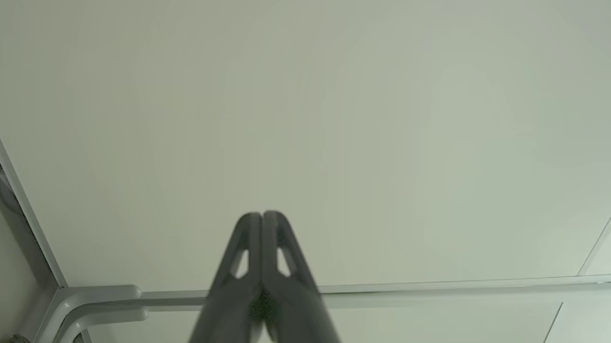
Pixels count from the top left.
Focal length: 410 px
Along the viewing direction, how far away is the spot at pixel (529, 336)? In cm, please. 102.7 cm
At what distance from the camera does the spot at pixel (450, 127) appear? In cm, please. 72.8 cm
What's the range from the camera to the spot at pixel (393, 340)? In cm, please. 100.7 cm
Could you estimate how far the spot at pixel (163, 303) is from the camera? In cm, please. 90.8 cm
